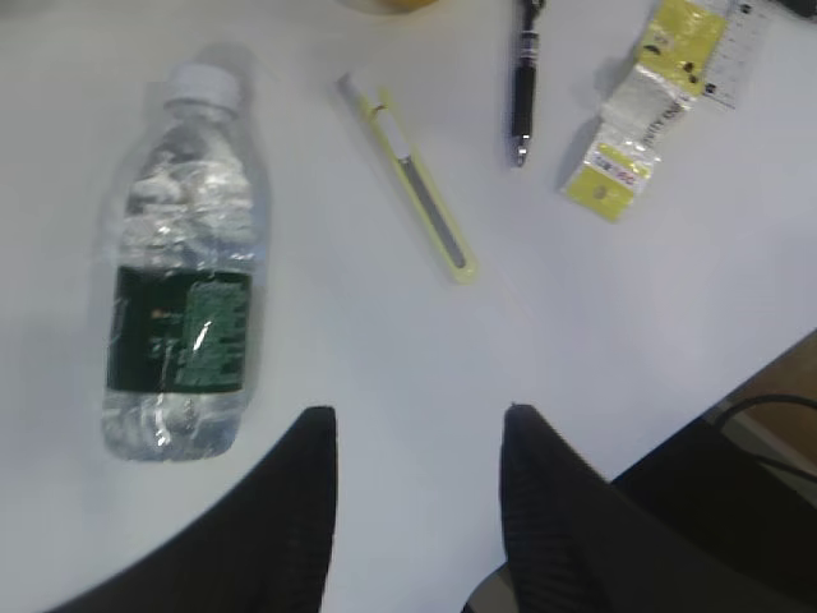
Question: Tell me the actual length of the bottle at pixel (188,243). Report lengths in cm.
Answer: Around 18.0 cm.

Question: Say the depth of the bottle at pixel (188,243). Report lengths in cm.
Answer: Around 27.8 cm.

